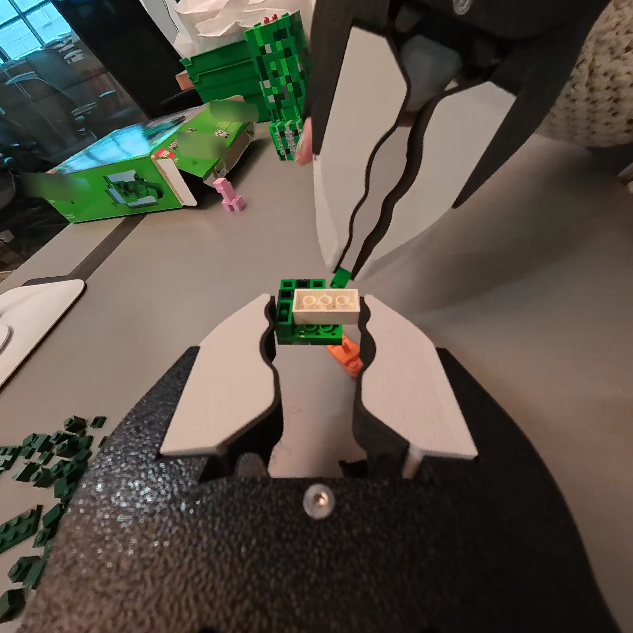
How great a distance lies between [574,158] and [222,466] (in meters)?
0.38

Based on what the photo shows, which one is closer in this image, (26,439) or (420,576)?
(420,576)

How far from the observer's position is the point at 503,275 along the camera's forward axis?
0.634 feet

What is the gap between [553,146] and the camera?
0.27m

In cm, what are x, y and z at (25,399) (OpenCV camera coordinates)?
(-25.9, 7.4, 23.6)

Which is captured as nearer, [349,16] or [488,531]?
[488,531]

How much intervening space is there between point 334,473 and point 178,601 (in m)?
0.12

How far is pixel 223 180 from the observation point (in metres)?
0.33

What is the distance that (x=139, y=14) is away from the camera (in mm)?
1116

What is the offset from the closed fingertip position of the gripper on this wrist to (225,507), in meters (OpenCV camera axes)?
(-0.017, 0.044, -0.096)

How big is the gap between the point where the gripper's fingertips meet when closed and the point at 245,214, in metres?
0.26

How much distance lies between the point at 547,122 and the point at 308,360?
246 mm

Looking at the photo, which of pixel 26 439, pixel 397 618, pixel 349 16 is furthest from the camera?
pixel 26 439

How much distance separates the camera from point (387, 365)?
85 millimetres

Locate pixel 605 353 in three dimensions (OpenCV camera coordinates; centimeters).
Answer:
(15.9, 2.1, 14.6)

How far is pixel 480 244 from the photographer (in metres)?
0.22

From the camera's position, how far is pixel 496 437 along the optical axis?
0.213 ft

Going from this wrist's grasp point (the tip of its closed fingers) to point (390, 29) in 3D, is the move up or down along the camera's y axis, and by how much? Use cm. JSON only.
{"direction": "up", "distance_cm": 9.6}

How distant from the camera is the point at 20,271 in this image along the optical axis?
414mm

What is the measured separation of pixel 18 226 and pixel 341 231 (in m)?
3.39

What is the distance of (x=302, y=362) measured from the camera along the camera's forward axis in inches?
7.49

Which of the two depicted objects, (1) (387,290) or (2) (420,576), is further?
(1) (387,290)

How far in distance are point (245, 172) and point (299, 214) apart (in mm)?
194

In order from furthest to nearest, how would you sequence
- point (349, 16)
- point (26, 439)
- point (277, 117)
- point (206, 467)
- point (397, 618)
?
1. point (277, 117)
2. point (26, 439)
3. point (349, 16)
4. point (206, 467)
5. point (397, 618)

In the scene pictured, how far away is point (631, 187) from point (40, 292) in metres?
0.63

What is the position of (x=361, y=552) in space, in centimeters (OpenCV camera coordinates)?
(0.7, 3.9, 4.3)

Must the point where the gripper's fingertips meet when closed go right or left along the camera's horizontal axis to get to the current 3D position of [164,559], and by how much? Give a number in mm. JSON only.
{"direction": "left", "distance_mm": 24}
